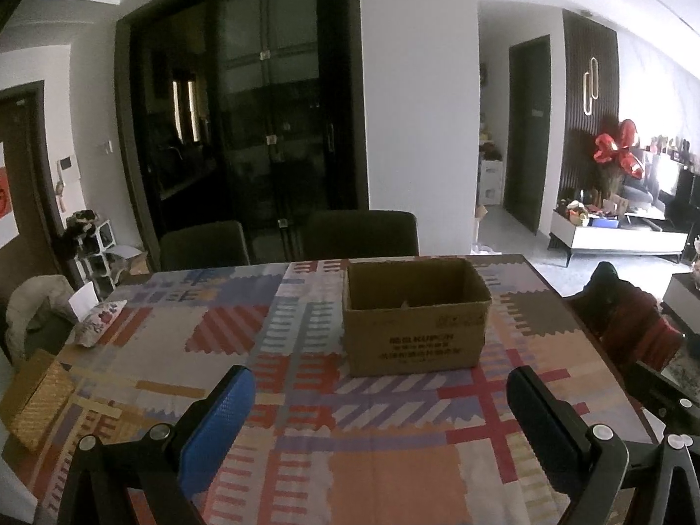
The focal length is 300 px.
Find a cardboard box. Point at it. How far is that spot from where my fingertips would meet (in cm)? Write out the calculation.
Where the fingertips would meet: pixel (380, 361), depth: about 13.1 cm
Cardboard box: pixel (410, 315), depth: about 44.4 cm
Forward = object depth - fingertip depth = 44.4 - 13.1 = 31.3 cm
Right of the fingertips: about 4.3 cm
Down from the fingertips: about 1.4 cm
Straight-line distance = sqrt(forward^2 + right^2 + down^2) = sqrt(31.3^2 + 4.3^2 + 1.4^2) = 31.6 cm
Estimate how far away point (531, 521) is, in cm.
26.8
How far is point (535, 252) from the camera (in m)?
2.553
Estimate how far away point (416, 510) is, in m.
0.309
